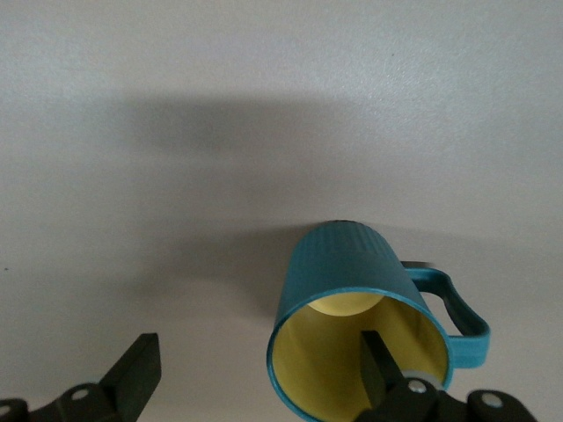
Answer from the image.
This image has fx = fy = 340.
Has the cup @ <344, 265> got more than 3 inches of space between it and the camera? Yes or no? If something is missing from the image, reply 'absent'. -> yes
